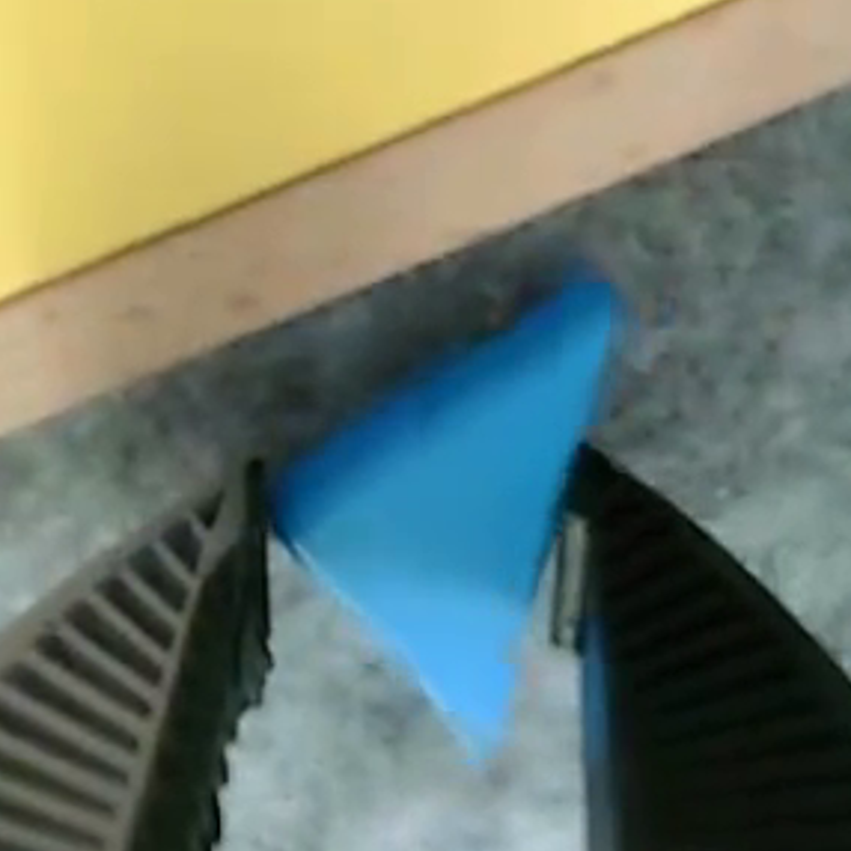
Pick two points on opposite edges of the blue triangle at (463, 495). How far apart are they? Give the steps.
Physical size ≈ 2.2 cm
Edges: (309, 452), (555, 521)
Apparent size = √((555 - 309)² + (521 - 452)²) = 255 px
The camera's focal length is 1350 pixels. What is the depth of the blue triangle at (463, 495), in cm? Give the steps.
Depth = focal length × physical size / apparent size = 1350 × 2.2 / 255 = 11.6 cm
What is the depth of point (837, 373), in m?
0.126
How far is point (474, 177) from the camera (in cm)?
10.6
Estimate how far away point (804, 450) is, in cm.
13.0
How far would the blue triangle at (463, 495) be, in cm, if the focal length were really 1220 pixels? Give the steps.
Depth = focal length × physical size / apparent size = 1220 × 2.2 / 255 = 10.5 cm
